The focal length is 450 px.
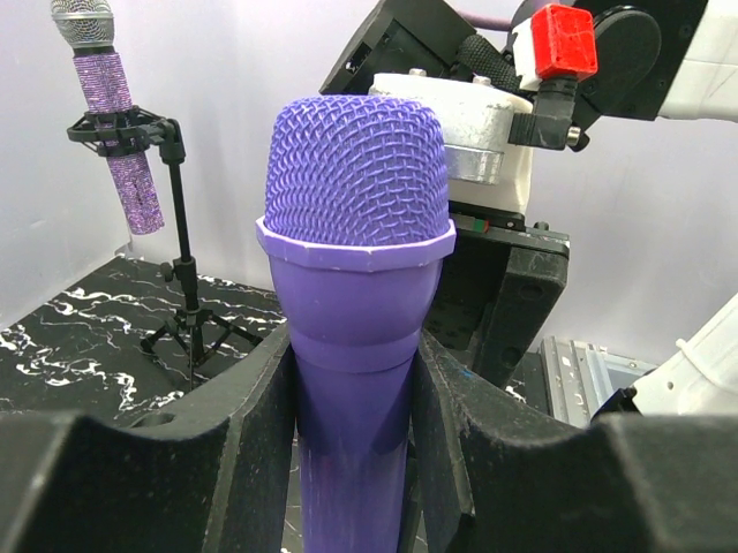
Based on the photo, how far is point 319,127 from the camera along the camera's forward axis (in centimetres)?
8.9

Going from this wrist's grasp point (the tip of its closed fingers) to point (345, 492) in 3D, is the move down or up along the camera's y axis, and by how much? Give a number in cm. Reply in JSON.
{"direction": "down", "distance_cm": 4.3}

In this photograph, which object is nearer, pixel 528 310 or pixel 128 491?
pixel 128 491

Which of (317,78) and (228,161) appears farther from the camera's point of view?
(228,161)

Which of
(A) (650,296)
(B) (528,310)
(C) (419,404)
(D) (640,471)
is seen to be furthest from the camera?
(A) (650,296)

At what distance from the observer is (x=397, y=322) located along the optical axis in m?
0.101

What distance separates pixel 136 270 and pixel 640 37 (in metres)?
0.765

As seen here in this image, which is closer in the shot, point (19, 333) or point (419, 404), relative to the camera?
point (419, 404)

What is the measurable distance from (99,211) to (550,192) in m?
0.704

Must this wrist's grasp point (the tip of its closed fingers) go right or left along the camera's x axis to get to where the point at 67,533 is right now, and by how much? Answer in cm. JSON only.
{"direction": "left", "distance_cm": 2.1}

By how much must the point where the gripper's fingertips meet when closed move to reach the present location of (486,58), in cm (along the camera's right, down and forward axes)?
(6.1, -12.3, 6.3)

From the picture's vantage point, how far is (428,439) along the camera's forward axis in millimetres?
98

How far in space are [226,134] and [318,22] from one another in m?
0.207

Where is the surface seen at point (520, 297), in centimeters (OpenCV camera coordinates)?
(5.7, 0.6, 16.2)

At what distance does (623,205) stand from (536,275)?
1.708 ft

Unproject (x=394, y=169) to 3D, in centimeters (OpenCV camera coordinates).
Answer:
(0.7, -2.2, 8.9)

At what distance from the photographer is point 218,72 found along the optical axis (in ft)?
2.006

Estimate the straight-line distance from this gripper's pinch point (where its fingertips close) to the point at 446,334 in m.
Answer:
0.055

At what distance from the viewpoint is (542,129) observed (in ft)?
0.412

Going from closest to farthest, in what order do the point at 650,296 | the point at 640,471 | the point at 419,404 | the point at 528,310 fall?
1. the point at 640,471
2. the point at 419,404
3. the point at 528,310
4. the point at 650,296

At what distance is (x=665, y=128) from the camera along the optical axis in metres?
0.527

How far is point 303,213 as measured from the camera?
0.093 meters

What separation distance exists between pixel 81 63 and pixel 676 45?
469mm

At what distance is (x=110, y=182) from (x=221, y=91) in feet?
0.919

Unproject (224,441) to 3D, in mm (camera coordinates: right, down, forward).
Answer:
(-19, 22, 62)

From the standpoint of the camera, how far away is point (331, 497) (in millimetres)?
131

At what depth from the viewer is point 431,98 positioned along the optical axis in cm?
12.6
